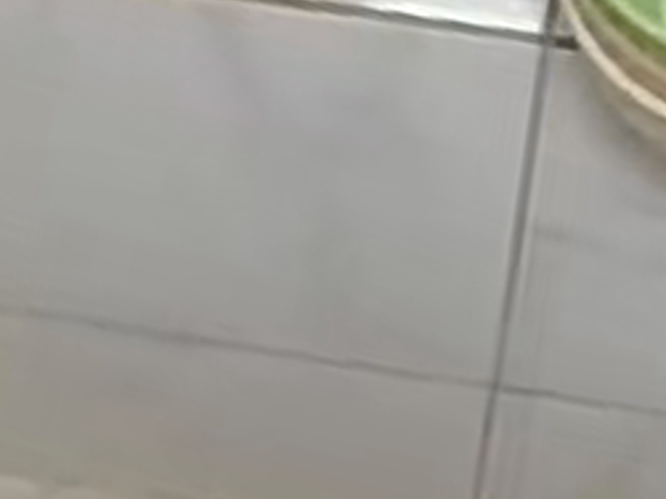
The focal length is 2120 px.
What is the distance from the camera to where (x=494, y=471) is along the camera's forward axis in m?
0.619

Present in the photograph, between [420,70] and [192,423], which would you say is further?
[192,423]

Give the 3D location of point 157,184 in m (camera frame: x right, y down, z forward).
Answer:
(-0.046, -0.017, 0.564)

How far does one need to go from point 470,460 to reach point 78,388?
0.386 ft

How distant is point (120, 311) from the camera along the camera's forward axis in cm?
60.7

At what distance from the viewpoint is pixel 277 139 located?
1.757 feet

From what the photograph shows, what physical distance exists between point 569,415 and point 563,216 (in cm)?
8.5

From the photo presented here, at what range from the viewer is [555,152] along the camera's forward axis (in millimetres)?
518

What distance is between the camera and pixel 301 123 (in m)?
0.528

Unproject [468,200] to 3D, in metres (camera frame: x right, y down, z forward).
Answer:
(0.034, -0.013, 0.539)

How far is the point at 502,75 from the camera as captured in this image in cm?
50.4

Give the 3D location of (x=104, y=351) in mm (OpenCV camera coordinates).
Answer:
(-66, 30, 621)

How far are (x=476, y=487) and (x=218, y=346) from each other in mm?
87

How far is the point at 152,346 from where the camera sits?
0.617 metres

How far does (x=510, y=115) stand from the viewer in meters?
0.513

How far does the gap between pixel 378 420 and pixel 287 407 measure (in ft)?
0.089

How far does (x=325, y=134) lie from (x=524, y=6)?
0.064m

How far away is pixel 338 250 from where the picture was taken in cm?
56.6

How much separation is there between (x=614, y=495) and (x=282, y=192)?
0.142m
